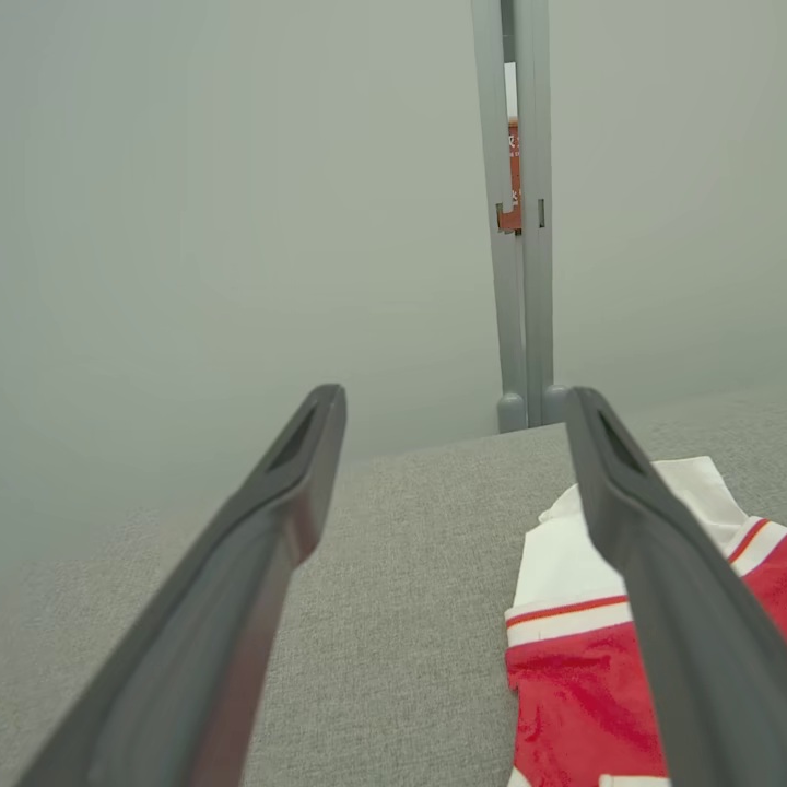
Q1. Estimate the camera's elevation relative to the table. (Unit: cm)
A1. 22.4

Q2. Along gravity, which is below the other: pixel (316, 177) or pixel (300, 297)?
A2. pixel (300, 297)

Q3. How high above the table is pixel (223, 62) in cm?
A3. 33.4

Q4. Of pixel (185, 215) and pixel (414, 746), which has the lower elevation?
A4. pixel (414, 746)

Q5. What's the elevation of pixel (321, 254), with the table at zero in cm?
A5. 12.5

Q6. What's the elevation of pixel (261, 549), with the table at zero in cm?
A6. 17.8

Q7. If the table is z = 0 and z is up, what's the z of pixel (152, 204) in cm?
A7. 20.8

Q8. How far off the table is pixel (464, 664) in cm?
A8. 0.0

